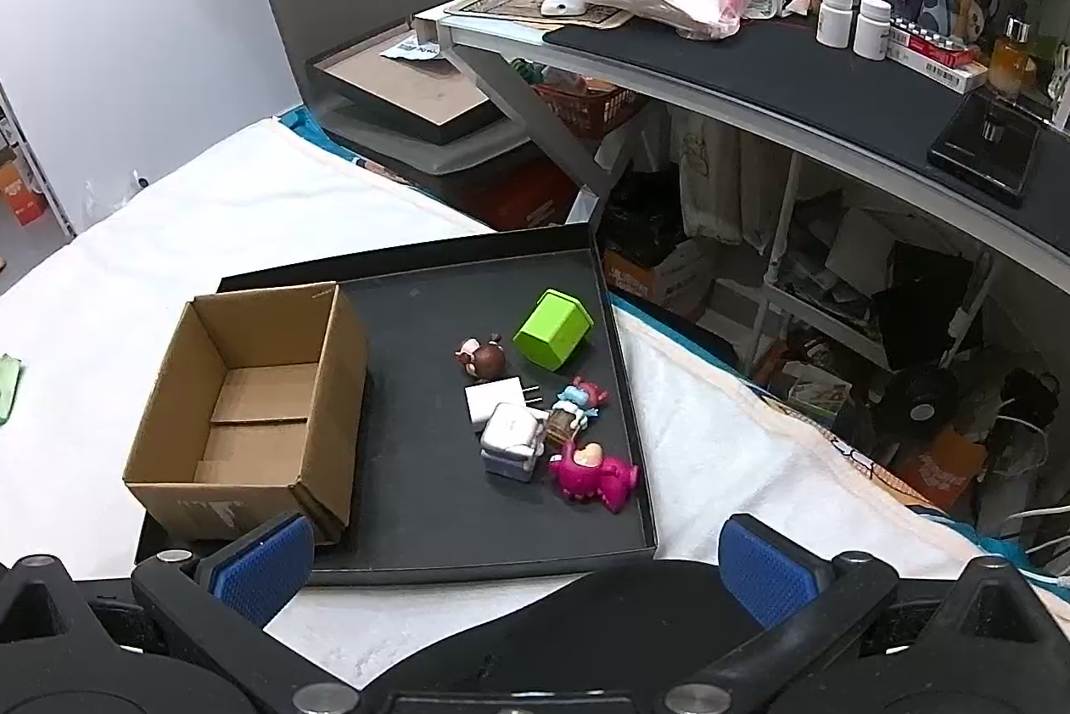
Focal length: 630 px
Not the length, the width: how wide is the grey-white cube?
(a) 0.6 cm
(b) 4.6 cm
(c) 1.2 cm
(d) 2.4 cm
b
How far back from the lens is the grey-white cube?
(a) 44.2 cm
(b) 20.2 cm
a
Estimate, in the real 3D scene, the distance from the green block at column 552, row 329 to the blue figurine at column 579, row 400.
(a) 12.8 cm
(b) 26.8 cm
(c) 6.1 cm
c
Measure how far the brown figurine at column 482, row 357 and the black tray at column 411, row 559 are from each other.
(a) 32.3 cm
(b) 17.2 cm
b
If you stretched a string from the pink figurine at column 593, row 473 straight to the white charger at column 496, row 400, how long would it be?
(a) 10.2 cm
(b) 6.6 cm
a
